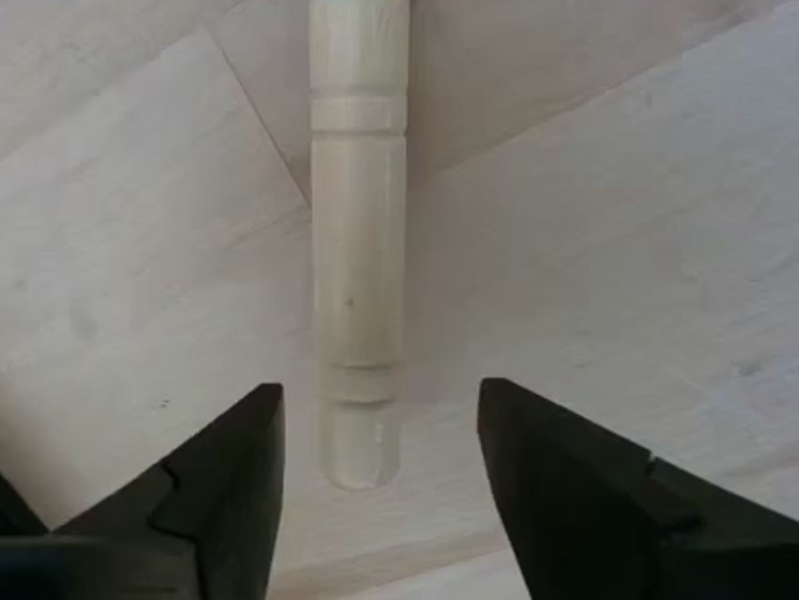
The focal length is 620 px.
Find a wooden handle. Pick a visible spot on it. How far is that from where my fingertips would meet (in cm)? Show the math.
Where the fingertips would meet: pixel (376, 402), depth ~ 11.0 cm
Wooden handle: pixel (359, 16), depth ~ 10.3 cm
Forward = object depth - fingertip depth = 10.3 - 11.0 = -0.7 cm
Right of the fingertips ~ -0.3 cm
Down from the fingertips ~ -6.5 cm
Total distance = sqrt(forward**2 + right**2 + down**2) = sqrt((-0.7)**2 + (-0.3)**2 + (-6.5)**2) = 6.5 cm
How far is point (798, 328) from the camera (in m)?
0.122
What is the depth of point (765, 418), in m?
0.130
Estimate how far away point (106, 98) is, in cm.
12.1
